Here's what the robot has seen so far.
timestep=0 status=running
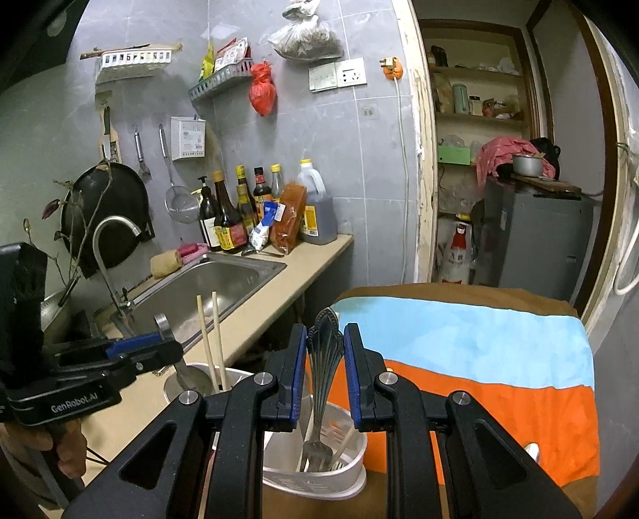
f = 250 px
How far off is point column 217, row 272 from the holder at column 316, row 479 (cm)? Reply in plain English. The holder at column 316, row 479 and point column 217, row 272 sit about 72.2 cm from each other.
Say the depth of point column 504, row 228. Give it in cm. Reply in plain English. The scene depth at point column 504, row 228 is 86.9 cm.
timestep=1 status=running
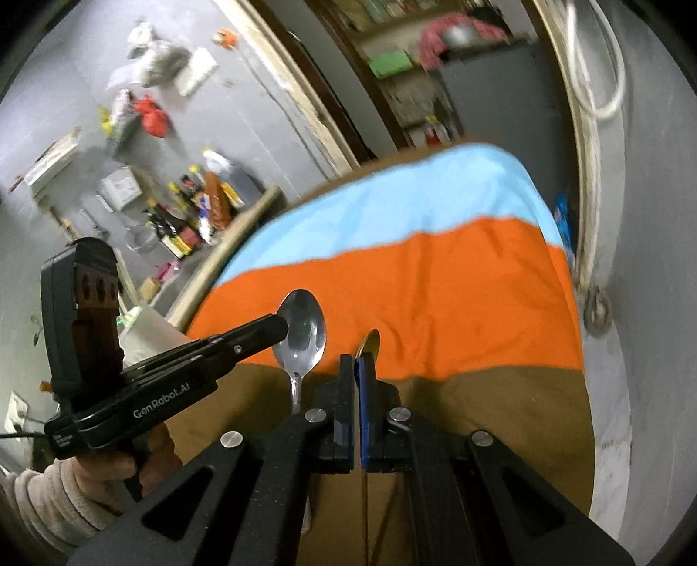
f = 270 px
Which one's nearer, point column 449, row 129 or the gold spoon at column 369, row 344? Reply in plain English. Point column 449, row 129 and the gold spoon at column 369, row 344 differ in depth, and the closer of them is the gold spoon at column 369, row 344.
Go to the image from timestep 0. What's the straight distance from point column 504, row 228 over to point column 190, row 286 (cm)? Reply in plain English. The estimated distance from point column 190, row 286 to point column 504, row 228 is 128.3 cm.
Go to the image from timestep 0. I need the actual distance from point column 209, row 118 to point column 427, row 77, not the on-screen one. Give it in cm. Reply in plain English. The distance of point column 209, row 118 from point column 427, row 77 is about 80.0 cm.
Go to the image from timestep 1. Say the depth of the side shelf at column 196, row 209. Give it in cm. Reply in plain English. The distance from the camera to the side shelf at column 196, row 209 is 85.8 cm.
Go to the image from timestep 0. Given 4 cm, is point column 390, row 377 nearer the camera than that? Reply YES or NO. NO
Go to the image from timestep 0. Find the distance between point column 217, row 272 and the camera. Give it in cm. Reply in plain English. Judging by eye, point column 217, row 272 is 74.8 cm from the camera.
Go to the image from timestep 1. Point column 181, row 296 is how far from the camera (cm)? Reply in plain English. The depth of point column 181, row 296 is 58.4 cm.
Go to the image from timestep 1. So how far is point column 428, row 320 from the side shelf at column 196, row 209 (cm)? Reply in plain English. The estimated distance from the side shelf at column 196, row 209 to point column 428, row 320 is 97.9 cm.
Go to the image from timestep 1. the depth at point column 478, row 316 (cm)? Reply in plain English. Point column 478, row 316 sits 17.7 cm from the camera.
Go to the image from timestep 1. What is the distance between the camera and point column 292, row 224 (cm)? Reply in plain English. Seen from the camera, point column 292, row 224 lies at a depth of 42.1 cm.
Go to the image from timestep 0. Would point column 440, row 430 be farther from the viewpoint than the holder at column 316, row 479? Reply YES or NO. NO
